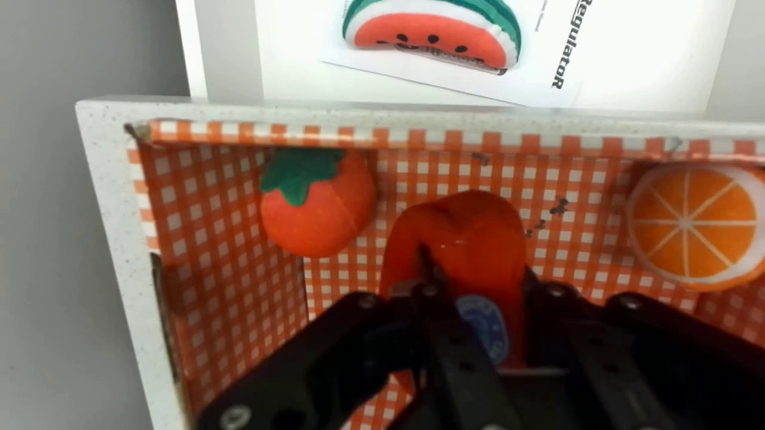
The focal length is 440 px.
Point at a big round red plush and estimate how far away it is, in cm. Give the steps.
Location: (317, 183)
Edge pixels: (260, 203), (375, 203)
Size in the image = 375 - 260 = 115 px
Real size ≈ 5.2 cm
Depth = focal length · real size / size in the image = 440 · 5.2 / 115 = 19.9 cm
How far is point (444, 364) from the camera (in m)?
0.089
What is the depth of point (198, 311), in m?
0.179
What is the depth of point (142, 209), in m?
0.155
